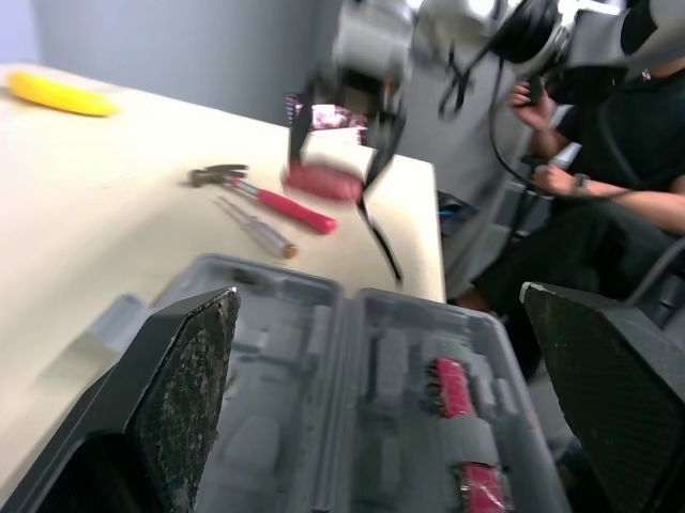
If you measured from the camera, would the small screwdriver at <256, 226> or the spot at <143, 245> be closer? The spot at <143, 245> is nearer.
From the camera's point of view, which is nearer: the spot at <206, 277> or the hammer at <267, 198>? The spot at <206, 277> is in front.
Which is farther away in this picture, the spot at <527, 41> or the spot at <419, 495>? The spot at <527, 41> is further.
